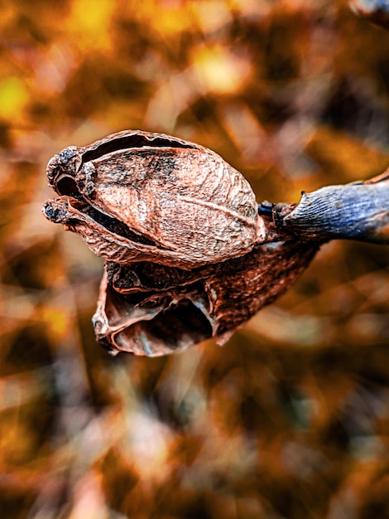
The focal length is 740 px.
### does point <93, 18> sit closer to the lens than the dried seed pod at <190, 299> does
no

### Please verify whether the lens is less than 10 centimeters from point <222, 40>.
no

### Give the depth of point <313, 105> relative to the camera. In cm, please. Number only.
18.9

### How far into the scene is point <269, 21>, counting from the camera? In cm, please. Number only.
18.3

### Estimate how far point <93, 18> lies from the dried seed pod at <190, 299> in the physical scene. In cm, please. Number only.
8.9

### Based on this photo, what's the distance between point <269, 21> and point <313, 105>? In cm, please. Number only.
2.4

